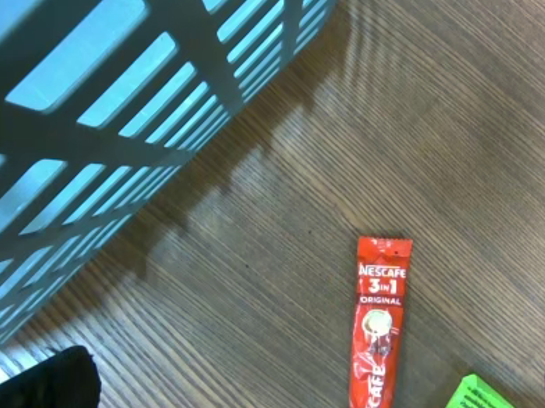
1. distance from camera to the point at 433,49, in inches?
11.2
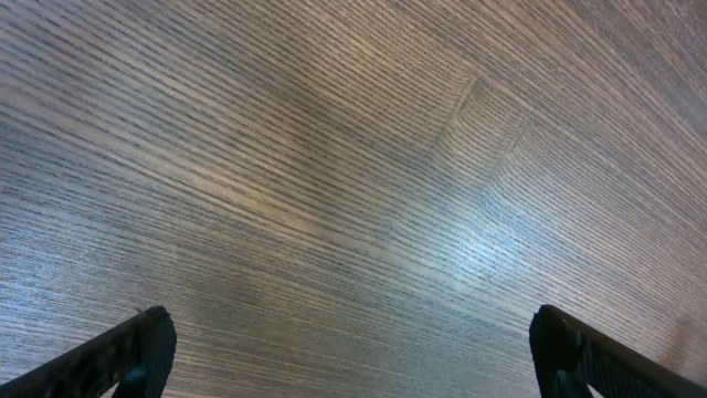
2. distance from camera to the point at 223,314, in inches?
6.1
